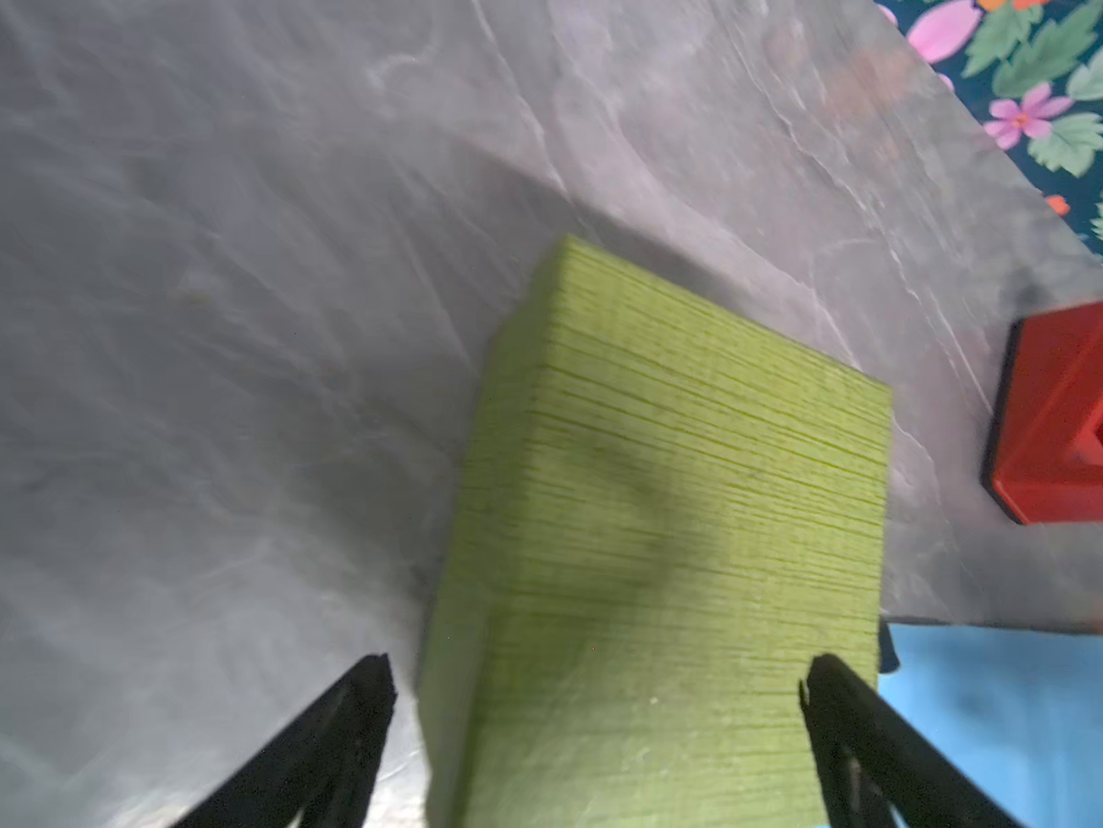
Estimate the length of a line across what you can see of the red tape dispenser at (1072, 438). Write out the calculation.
Actual size ≈ 15.9 cm
Opposite edges: (1056, 522), (1099, 302)
Size in pixels = sqrt((1099 - 1056)^2 + (522 - 302)^2) = 224 px
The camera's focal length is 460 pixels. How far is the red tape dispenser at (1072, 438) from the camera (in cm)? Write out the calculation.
Distance from the camera = focal length * actual size / size in pixels = 460 * 15.9 / 224 = 32.7 cm
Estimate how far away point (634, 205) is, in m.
0.219
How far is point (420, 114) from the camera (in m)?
0.176
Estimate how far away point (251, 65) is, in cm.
15.2
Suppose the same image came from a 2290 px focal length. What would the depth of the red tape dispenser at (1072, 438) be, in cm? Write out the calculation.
Distance from the camera = focal length * actual size / size in pixels = 2290 * 15.9 / 224 = 162.5 cm
